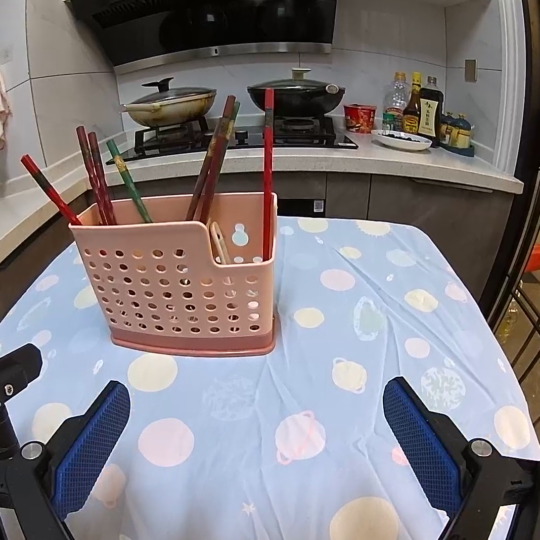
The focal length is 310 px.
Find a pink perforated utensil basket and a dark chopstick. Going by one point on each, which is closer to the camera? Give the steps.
Pink perforated utensil basket: pixel (164, 295), depth ≈ 27.1 cm
Dark chopstick: pixel (27, 160), depth ≈ 19.4 cm
Compare the depths: 19.4 < 27.1
Closer: dark chopstick
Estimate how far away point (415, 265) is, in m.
0.425
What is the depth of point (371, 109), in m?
0.959
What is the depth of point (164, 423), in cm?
24.9
